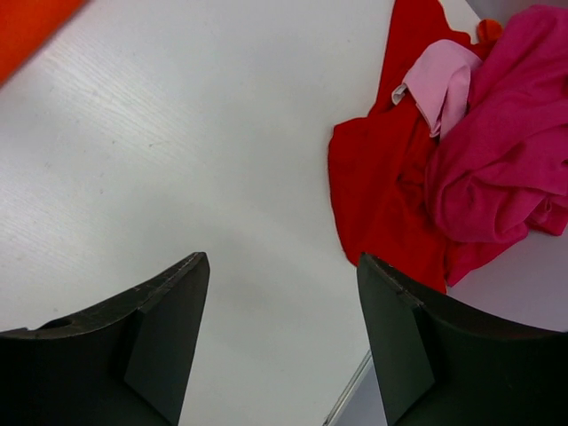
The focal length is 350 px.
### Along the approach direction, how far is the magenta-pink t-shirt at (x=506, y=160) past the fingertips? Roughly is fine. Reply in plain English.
The forward distance from the fingertips along the tool axis to the magenta-pink t-shirt at (x=506, y=160) is 8 in.

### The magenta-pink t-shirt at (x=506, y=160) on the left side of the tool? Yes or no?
no

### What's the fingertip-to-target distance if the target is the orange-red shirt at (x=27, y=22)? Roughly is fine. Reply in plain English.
From the fingertips, the distance to the orange-red shirt at (x=27, y=22) comes to 13 in.

